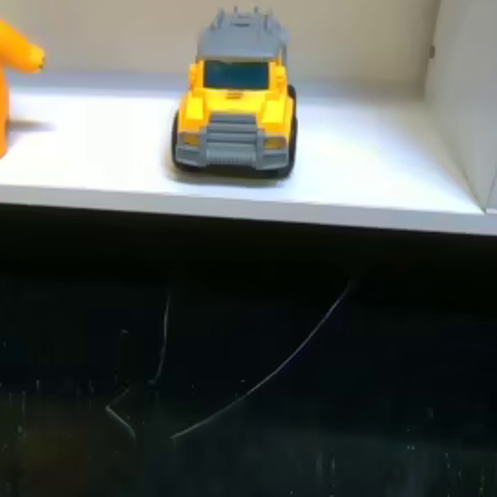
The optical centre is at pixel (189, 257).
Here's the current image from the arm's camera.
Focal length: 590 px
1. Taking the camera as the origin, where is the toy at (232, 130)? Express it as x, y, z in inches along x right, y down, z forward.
[0.8, -2.4, 11.3]
